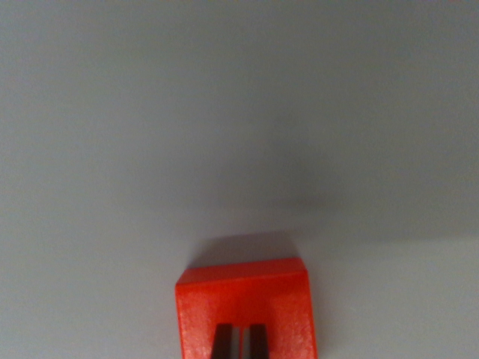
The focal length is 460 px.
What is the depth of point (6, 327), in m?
0.17
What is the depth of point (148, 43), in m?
0.17
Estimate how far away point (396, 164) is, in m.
0.17
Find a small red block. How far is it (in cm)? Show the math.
Pixel: (266, 292)
Endpoints: (178, 321), (311, 307)
Apparent span = sqrt((311 - 178)^2 + (321 - 307)^2) = 134 px
Real span: about 4.4 cm
Distance = focal length * real span / apparent span = 460 * 4.4 / 134 = 15.1 cm
